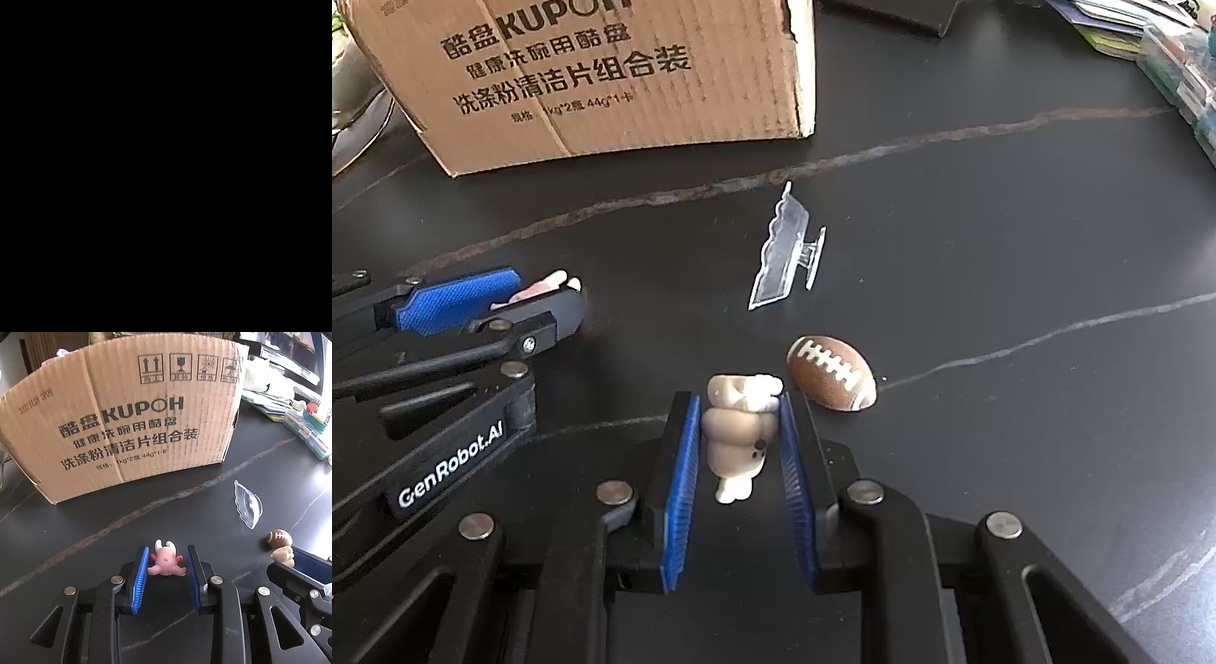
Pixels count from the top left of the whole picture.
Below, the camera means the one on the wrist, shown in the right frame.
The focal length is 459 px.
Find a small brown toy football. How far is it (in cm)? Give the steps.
Pixel: (831, 372)
Edges: (796, 340), (867, 408)
Span in pixels = √((867 − 796)² + (408 − 340)²) = 98 px
True span ≈ 3.1 cm
Distance from the camera = focal length × true span ÷ span in pixels = 459 × 3.1 ÷ 98 = 14.5 cm
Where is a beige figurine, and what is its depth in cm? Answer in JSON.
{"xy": [736, 431], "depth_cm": 11.1}
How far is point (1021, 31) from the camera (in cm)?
24.6
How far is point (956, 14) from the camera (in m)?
0.266
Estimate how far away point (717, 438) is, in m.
0.112
